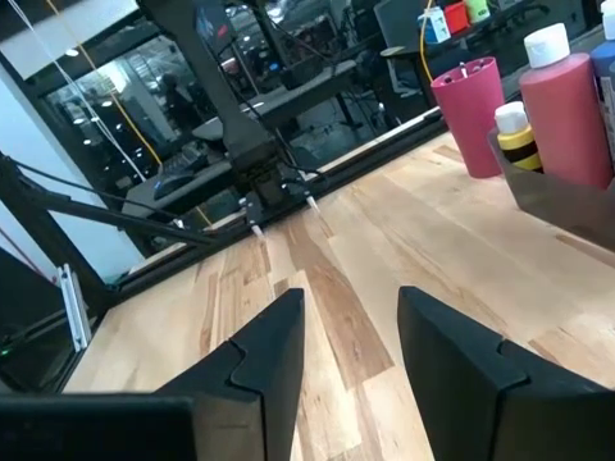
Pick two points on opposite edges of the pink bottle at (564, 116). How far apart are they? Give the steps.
True size ≈ 12.4 cm
Edges: (547, 27), (577, 183)
Apparent size = √((577 - 547)² + (183 - 27)²) = 159 px
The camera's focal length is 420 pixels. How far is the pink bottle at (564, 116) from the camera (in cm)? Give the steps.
Depth = focal length · true size / apparent size = 420 · 12.4 / 159 = 32.8 cm
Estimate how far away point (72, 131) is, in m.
3.597
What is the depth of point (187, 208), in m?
1.142
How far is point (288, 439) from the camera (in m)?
0.079
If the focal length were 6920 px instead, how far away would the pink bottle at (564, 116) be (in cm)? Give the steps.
Depth = focal length · true size / apparent size = 6920 · 12.4 / 159 = 539.7 cm
